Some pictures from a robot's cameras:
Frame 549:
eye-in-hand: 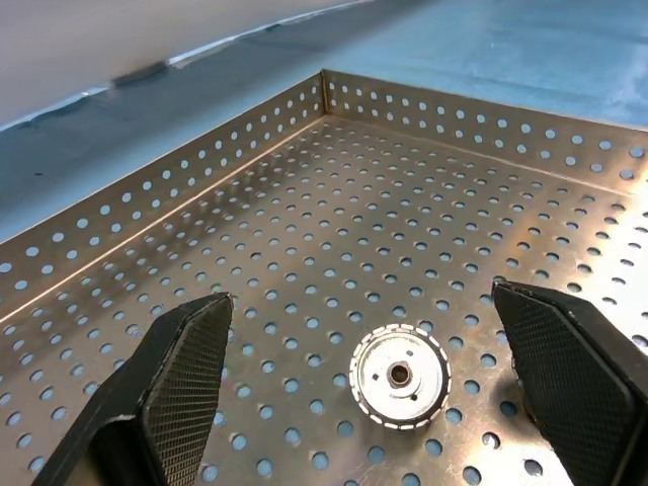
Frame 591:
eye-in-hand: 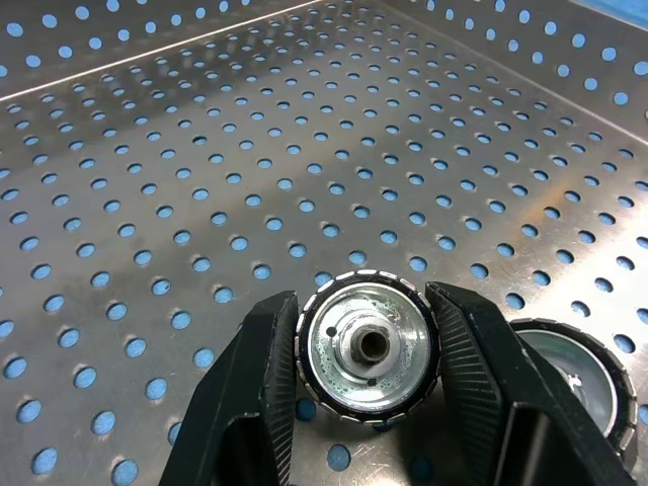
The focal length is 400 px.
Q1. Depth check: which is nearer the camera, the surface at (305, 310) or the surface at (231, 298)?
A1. surface at (305, 310)

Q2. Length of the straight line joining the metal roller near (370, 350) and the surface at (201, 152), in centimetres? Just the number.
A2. 13.5

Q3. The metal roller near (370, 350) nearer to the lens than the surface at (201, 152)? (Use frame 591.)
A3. Yes

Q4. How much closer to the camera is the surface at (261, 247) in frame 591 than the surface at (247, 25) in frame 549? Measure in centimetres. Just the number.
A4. 49.1

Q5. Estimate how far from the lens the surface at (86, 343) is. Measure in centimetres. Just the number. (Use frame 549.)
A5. 22.2

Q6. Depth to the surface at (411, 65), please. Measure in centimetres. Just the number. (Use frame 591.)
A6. 24.3

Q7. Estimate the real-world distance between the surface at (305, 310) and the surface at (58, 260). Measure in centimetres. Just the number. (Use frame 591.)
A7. 10.8

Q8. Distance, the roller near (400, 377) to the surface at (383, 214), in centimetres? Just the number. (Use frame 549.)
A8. 13.5

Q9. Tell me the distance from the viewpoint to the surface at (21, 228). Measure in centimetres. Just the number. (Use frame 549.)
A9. 30.9

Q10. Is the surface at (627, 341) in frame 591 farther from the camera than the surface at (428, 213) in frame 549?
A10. No

